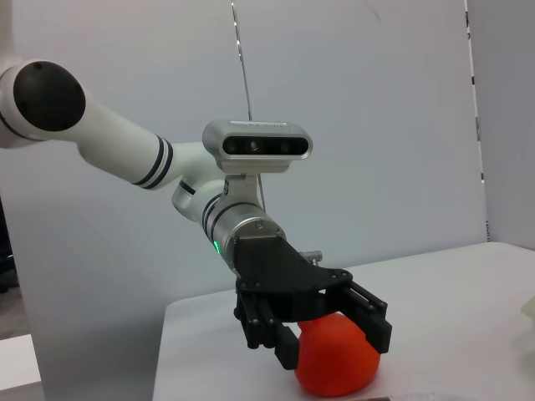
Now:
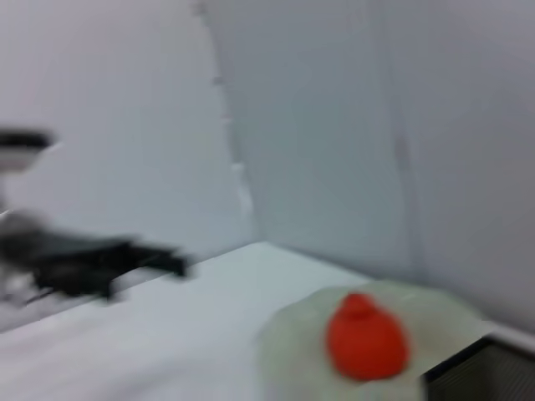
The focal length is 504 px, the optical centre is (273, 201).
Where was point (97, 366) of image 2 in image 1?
hidden
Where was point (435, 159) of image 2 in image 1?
out of view
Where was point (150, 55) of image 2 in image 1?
[404, 37]
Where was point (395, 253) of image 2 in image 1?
out of view
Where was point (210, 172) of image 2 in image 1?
[450, 160]
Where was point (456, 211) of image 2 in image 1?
out of view
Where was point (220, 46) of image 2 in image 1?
[479, 25]
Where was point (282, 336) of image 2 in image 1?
out of view
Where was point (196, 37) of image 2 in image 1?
[452, 19]
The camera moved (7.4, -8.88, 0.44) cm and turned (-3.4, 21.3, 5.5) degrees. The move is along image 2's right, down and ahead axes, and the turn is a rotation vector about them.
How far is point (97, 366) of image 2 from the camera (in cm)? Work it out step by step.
Match in image 1: hidden, so can't triangulate
Depth ≈ 63.9 cm
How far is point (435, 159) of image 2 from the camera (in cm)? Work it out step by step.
Match in image 1: out of view, so can't triangulate
Depth ≈ 58.4 cm
